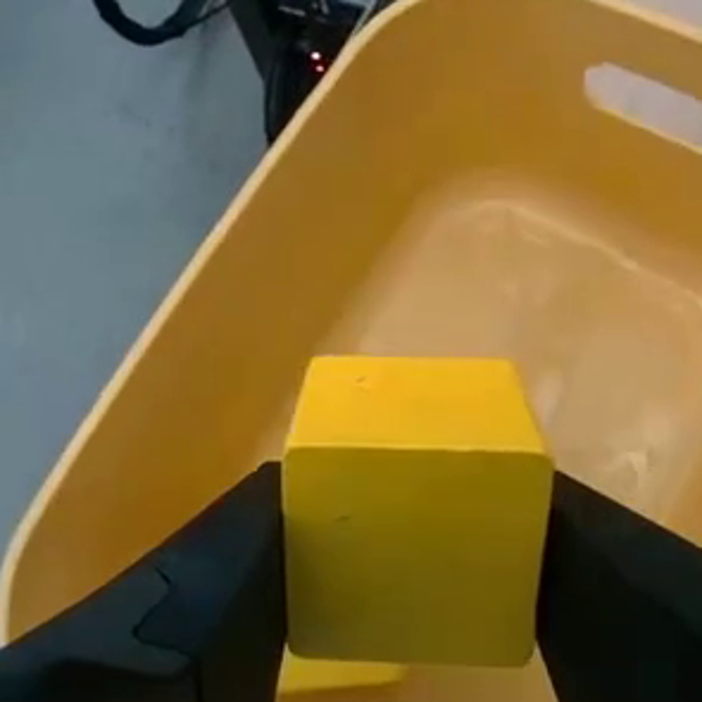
> Can I get the width of the yellow cube at pixel [417, 510]? (in cm) Just the number.
2.9
> Report the depth value at the yellow cube at pixel [417, 510]. (in cm) Just the number.
8.3
